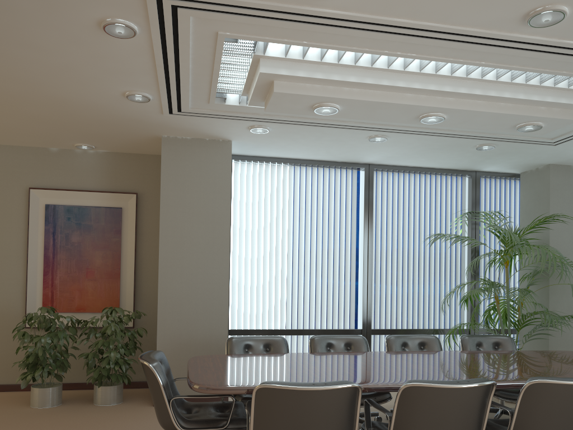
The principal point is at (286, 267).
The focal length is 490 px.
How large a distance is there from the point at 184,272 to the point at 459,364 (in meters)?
3.07

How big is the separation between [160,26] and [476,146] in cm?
402

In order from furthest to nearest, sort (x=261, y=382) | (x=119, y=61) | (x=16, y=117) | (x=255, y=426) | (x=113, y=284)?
(x=113, y=284), (x=16, y=117), (x=119, y=61), (x=261, y=382), (x=255, y=426)

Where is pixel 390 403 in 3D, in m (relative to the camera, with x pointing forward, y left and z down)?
(5.80, -1.22, 1.60)

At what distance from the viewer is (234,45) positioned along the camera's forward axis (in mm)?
3485

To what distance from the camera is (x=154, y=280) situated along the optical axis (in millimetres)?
6436

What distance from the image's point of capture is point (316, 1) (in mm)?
2824

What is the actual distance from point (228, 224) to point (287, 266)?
1.23 metres

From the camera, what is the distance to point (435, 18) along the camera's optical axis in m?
2.98

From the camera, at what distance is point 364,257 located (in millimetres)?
6717

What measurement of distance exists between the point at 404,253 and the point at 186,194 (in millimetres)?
3160

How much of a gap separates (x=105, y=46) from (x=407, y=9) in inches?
80.4

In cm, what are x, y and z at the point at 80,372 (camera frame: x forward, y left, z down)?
(624, 260, 133)

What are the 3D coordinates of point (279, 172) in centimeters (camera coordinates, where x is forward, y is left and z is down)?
(662, 9, -127)

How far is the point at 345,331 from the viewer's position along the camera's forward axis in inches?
263

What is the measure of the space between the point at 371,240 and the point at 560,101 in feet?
10.1

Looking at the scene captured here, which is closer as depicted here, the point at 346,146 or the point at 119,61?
the point at 119,61

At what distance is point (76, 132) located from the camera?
5.52 m

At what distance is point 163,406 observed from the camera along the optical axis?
3.49 metres

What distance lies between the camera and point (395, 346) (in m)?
5.28

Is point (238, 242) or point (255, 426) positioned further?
point (238, 242)

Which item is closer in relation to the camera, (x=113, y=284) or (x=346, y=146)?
(x=346, y=146)

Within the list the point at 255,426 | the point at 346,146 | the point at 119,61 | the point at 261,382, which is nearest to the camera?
the point at 255,426
